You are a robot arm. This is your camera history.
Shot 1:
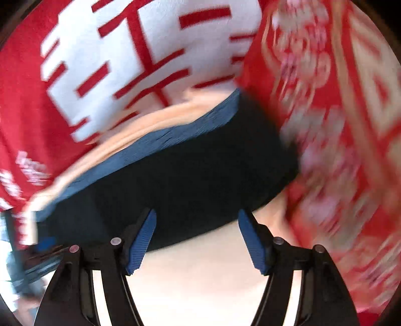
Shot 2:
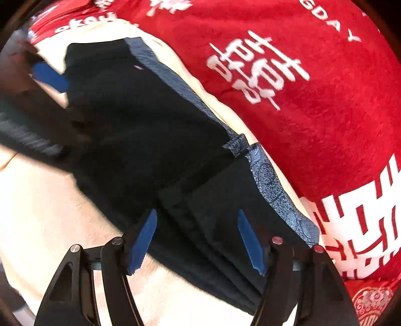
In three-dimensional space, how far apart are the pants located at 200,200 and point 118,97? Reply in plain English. It's about 16.1 centimeters.
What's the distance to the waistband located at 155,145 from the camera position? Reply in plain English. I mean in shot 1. Somewhere near 24.8 centimeters.
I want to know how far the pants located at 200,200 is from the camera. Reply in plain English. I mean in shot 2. 15.3 centimeters.
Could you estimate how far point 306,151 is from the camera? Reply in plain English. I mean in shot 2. Looks like 21.2 centimeters.
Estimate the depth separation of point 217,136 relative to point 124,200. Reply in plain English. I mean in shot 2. About 5.5 centimeters further away.
